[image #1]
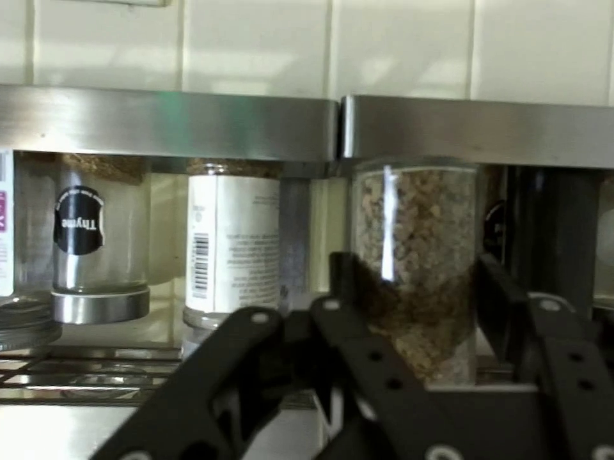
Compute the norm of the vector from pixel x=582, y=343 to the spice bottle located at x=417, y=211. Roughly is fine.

6 cm.

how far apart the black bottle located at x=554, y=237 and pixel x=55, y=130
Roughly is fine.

22 cm.

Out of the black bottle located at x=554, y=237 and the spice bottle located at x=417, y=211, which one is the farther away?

The black bottle.

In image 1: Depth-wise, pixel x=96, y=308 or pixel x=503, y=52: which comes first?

Pixel x=96, y=308.

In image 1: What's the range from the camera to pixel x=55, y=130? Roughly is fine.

18 cm.

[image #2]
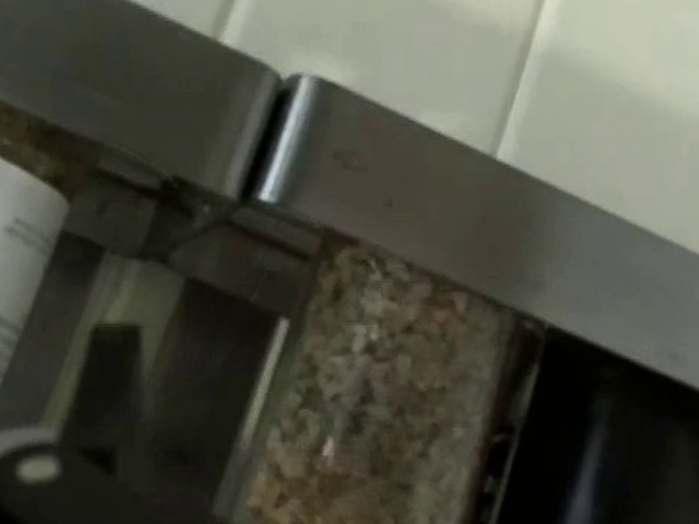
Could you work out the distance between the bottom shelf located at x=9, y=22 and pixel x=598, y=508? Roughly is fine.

15 cm.

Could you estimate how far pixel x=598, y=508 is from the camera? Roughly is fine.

23 cm.

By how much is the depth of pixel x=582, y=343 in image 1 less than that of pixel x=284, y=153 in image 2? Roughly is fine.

9 cm.

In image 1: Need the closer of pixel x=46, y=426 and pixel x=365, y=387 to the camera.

Pixel x=365, y=387.

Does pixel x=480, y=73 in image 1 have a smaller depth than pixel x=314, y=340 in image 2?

No.

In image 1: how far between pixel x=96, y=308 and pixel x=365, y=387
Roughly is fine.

17 cm.

